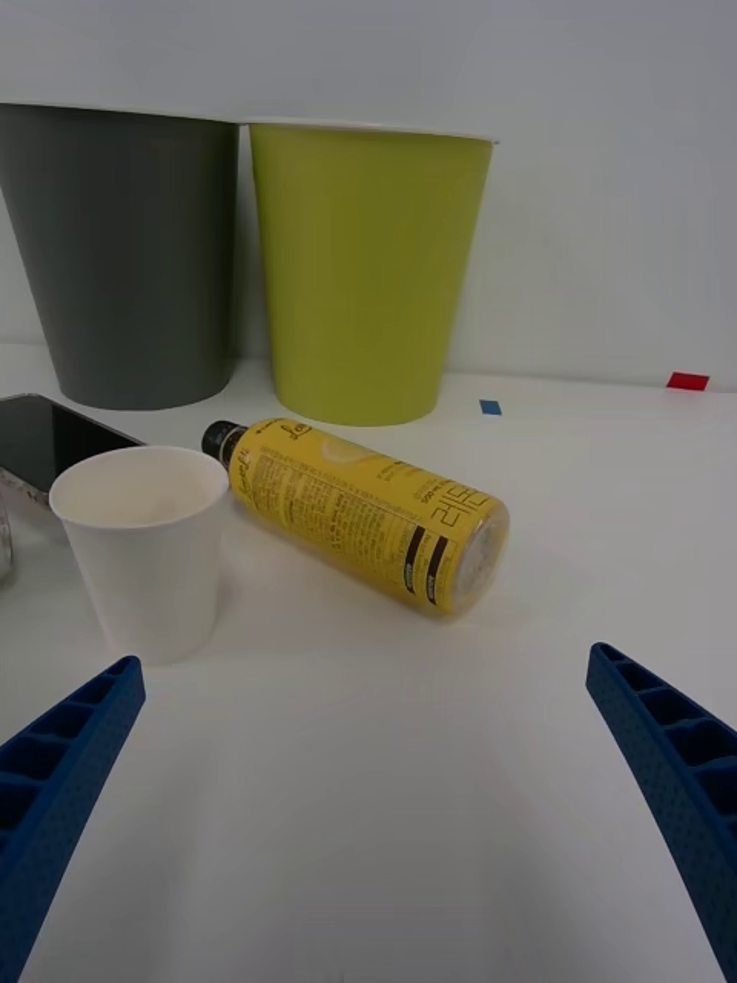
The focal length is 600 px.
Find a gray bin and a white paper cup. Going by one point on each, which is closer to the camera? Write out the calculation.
Gray bin: at (129, 254), depth ≈ 45.6 cm
White paper cup: at (146, 546), depth ≈ 23.5 cm
Depths: 23.5 < 45.6
Answer: white paper cup
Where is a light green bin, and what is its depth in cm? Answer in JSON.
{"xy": [367, 269], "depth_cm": 45.8}
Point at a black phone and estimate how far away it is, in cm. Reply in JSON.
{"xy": [46, 438], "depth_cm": 39.7}
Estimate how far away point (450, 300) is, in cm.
51.3
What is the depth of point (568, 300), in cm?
64.5
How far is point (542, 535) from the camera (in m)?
0.400
